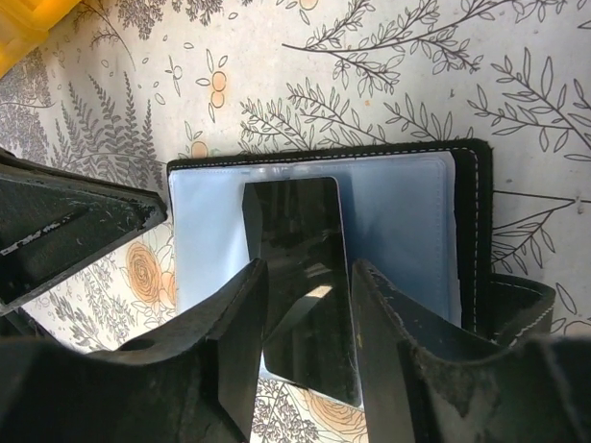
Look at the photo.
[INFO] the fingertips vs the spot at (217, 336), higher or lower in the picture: higher
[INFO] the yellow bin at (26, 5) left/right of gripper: left
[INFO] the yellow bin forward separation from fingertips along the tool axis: 14 cm
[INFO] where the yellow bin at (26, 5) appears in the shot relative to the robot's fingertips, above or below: above
